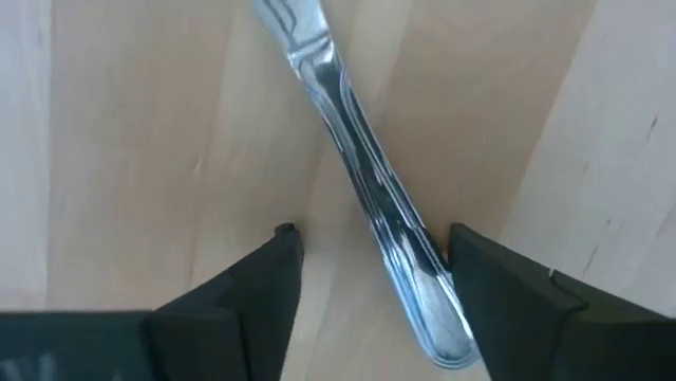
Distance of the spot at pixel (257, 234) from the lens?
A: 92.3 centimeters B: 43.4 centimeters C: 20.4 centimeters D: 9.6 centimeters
D
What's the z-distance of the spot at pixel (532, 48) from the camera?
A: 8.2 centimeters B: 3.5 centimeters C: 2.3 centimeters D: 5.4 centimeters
A
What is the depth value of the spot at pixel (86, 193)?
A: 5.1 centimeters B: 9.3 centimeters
B
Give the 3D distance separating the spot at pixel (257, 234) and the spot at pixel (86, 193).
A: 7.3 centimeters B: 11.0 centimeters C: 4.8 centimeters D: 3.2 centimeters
C
